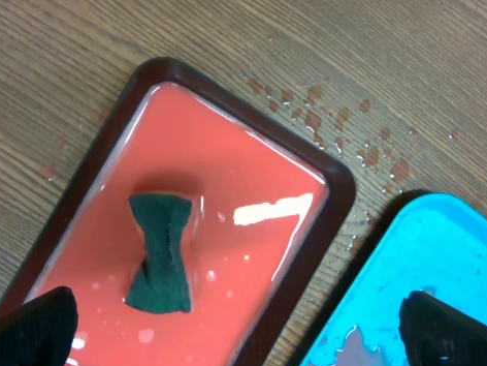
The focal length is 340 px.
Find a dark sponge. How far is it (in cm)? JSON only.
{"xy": [159, 294], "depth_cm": 24.8}
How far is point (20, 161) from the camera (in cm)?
26.1
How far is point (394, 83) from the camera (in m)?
0.305
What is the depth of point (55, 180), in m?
0.266
